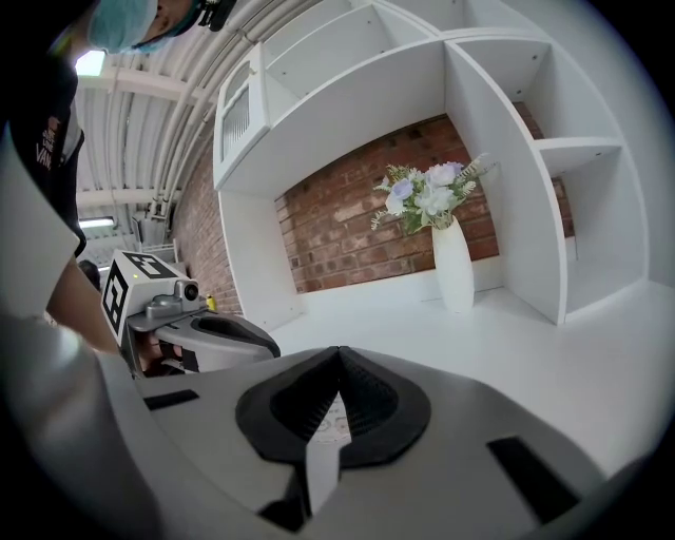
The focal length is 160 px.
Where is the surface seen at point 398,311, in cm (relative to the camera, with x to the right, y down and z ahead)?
(15.4, 11.3, 40.2)

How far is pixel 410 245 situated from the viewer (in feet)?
1.58

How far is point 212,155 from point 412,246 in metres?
1.83

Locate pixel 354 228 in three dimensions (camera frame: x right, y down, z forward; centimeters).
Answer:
(5.4, -14.8, 56.3)

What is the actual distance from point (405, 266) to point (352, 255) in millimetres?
192

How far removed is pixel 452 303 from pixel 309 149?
21.55 inches

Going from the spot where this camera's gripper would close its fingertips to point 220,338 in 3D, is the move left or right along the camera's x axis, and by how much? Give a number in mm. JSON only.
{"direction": "left", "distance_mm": 91}

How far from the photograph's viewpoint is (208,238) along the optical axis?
4.019ft

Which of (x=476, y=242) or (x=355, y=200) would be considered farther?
(x=355, y=200)

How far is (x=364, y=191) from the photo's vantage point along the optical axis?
0.52 metres

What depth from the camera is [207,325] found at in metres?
0.14

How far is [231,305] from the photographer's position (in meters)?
1.16

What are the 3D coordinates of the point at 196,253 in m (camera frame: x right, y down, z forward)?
(-1.651, -0.181, 1.468)

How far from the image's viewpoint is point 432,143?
38.5 centimetres

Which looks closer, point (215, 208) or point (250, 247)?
point (250, 247)

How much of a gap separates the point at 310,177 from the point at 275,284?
46.1 cm

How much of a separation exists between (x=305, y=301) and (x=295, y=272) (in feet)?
0.56

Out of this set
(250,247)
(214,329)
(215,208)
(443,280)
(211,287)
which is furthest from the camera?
(211,287)

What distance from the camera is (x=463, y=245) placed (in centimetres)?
26.9

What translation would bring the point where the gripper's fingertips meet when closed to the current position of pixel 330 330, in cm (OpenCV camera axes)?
(-1.8, 10.7, 29.4)

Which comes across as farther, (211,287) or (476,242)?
(211,287)

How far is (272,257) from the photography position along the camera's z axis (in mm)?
582

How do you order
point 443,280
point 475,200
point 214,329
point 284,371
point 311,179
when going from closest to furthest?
1. point 284,371
2. point 214,329
3. point 443,280
4. point 475,200
5. point 311,179

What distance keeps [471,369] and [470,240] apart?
400 millimetres

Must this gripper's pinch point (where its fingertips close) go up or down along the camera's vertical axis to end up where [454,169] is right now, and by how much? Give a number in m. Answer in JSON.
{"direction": "up", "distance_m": 0.224}

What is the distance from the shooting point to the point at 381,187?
12.27 inches

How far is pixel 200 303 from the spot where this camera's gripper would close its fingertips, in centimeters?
16.1
